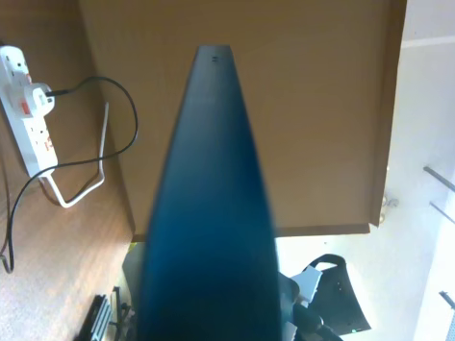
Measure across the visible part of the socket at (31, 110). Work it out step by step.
Physical size ≈ 19.9 cm
Edge pixels: (7, 46), (52, 166)
Size in pixels = √((52 − 7)² + (166 − 46)²) = 128 px
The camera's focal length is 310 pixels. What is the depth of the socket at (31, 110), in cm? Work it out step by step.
Depth = focal length × physical size / size in pixels = 310 × 19.9 / 128 = 48.2 cm
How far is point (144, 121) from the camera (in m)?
0.900
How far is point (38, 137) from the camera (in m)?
0.517
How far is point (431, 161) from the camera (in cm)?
253.5
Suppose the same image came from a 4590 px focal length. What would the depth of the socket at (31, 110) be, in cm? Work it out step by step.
Depth = focal length × physical size / size in pixels = 4590 × 19.9 / 128 = 713.6 cm
